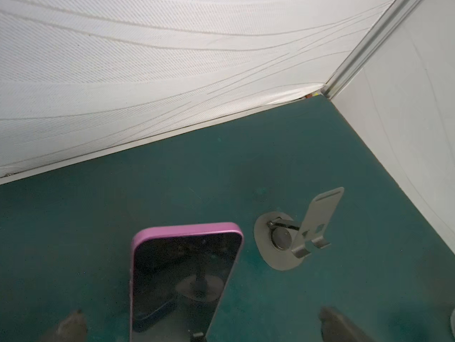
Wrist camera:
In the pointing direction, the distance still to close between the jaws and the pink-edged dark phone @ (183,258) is 6 centimetres.
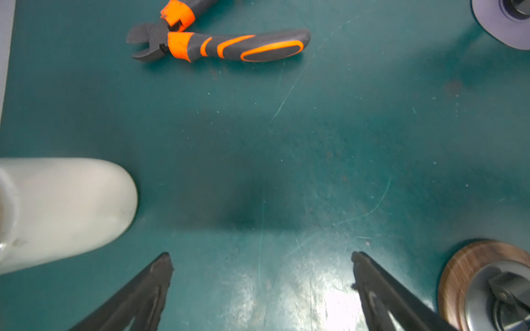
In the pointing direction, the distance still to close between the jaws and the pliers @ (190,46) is 12 centimetres.
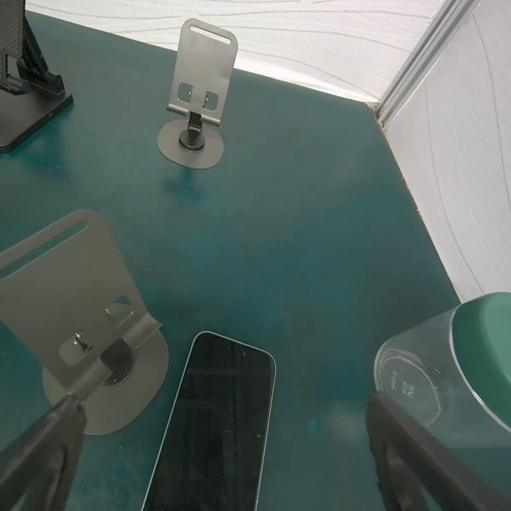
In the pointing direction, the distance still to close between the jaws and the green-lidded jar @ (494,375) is 5 centimetres.
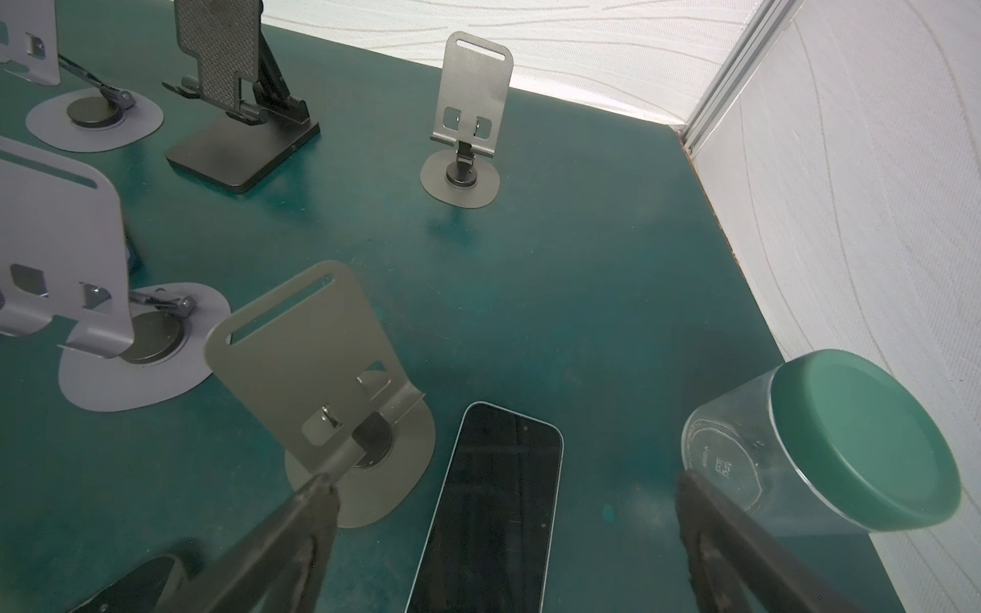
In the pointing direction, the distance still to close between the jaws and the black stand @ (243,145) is 28 centimetres.
